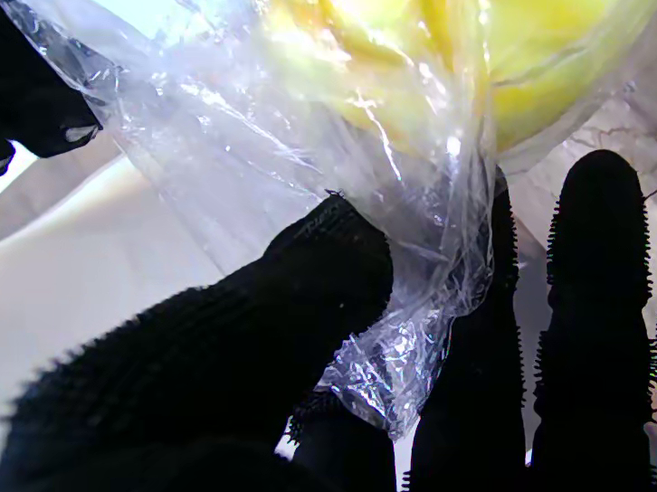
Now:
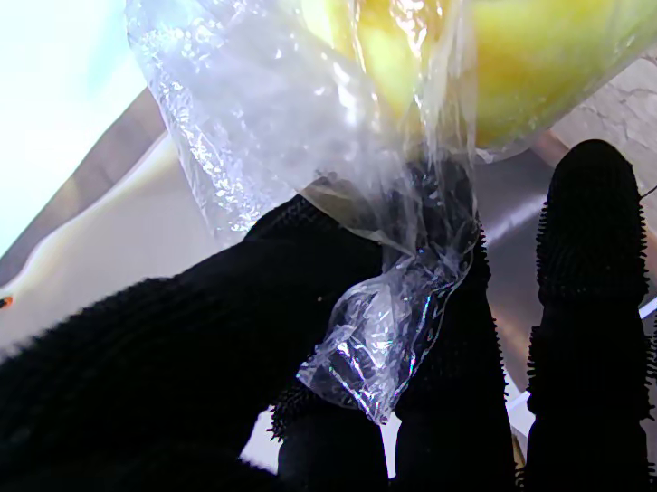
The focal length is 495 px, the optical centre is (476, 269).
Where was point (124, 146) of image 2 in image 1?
[56, 176]
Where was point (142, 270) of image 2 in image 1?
[53, 313]
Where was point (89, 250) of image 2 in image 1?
out of view
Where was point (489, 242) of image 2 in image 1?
hidden
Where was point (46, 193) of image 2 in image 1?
out of view
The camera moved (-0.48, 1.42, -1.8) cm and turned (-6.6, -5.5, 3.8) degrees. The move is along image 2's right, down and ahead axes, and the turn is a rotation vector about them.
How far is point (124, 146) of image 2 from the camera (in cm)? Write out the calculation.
In image 1: (56, 176)
Lens distortion: small
With the camera's turn undone = (56, 176) rotated by (6.6, 5.5, -3.8) degrees = (116, 150)
Parallax in x = 116 - 124 = -8 px, too small to triangulate
Depth by eye ~ 97.9 cm
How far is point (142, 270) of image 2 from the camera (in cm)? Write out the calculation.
In image 1: (53, 313)
Lens distortion: small
With the camera's turn undone = (53, 313) rotated by (6.6, 5.5, -3.8) degrees = (133, 279)
Parallax in x = 133 - 142 = -9 px, too small to triangulate
Depth by eye ~ 83.2 cm
